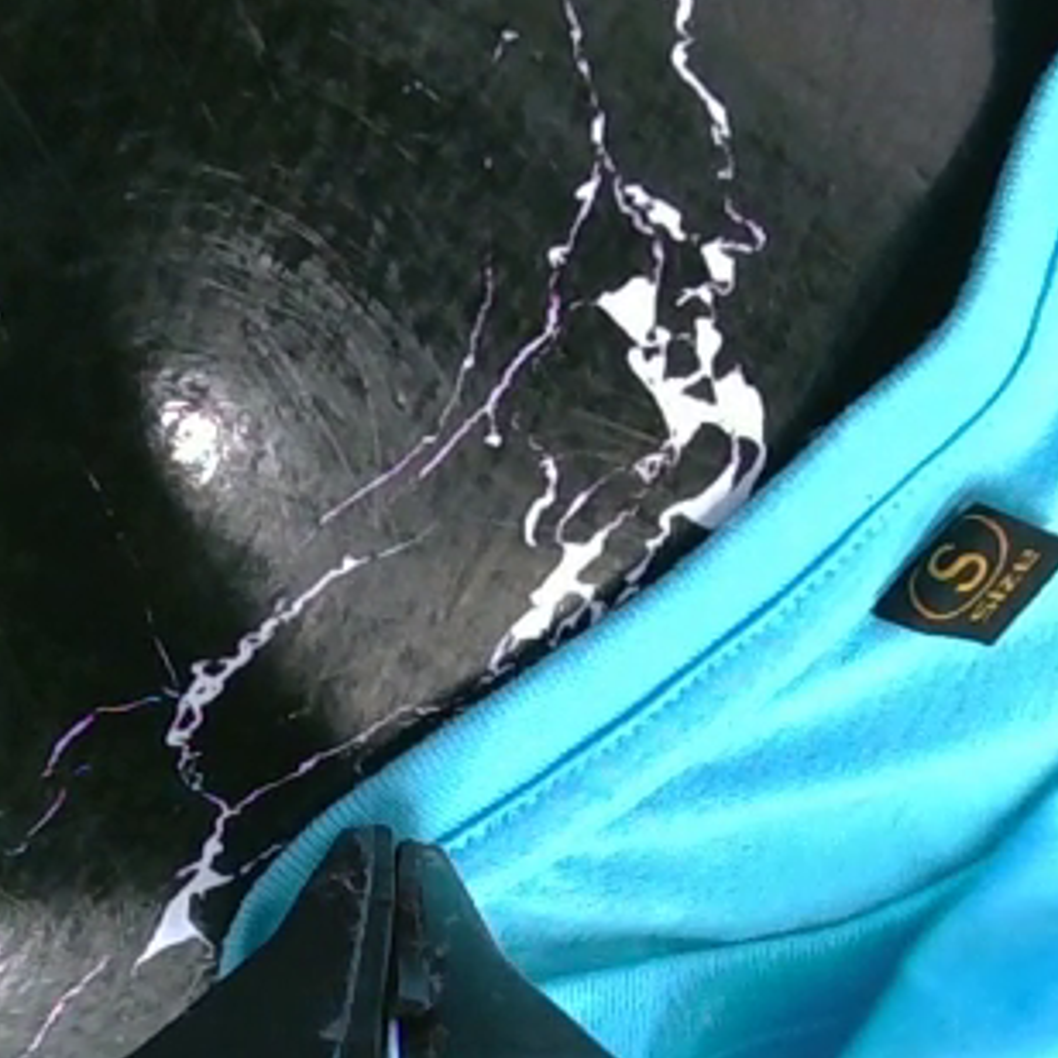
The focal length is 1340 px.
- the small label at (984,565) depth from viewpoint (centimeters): 15.6
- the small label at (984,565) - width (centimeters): 1.6
